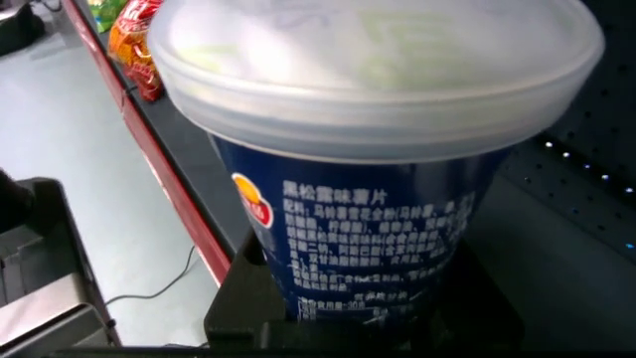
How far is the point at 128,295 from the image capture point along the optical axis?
1.234 m

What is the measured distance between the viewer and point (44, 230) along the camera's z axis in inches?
18.10

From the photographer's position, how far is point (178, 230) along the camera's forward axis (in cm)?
138.1

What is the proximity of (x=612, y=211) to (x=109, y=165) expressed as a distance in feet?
6.111

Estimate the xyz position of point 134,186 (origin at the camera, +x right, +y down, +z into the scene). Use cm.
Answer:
(-86.5, 3.4, 152.8)

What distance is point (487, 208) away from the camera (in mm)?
380

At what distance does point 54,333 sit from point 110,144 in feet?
5.145

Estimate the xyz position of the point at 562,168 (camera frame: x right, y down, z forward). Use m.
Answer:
(0.264, -0.012, 0.346)

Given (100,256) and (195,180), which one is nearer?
(195,180)

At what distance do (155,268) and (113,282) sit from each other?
0.161 m

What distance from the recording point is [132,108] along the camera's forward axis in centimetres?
48.4

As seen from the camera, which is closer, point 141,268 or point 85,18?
point 85,18

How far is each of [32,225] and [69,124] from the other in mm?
1727

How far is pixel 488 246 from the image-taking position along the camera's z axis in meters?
0.356

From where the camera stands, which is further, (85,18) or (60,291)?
(85,18)

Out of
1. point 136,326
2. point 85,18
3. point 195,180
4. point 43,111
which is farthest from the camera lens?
point 43,111

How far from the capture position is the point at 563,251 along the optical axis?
0.344 m

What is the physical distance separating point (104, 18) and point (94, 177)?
3.982ft

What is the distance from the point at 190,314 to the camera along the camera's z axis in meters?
1.191

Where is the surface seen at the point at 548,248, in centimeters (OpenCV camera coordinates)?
(24.9, 7.4, 34.8)

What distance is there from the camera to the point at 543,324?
308mm

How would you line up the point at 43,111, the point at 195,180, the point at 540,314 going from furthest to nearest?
1. the point at 43,111
2. the point at 195,180
3. the point at 540,314

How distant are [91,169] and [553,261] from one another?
6.149ft
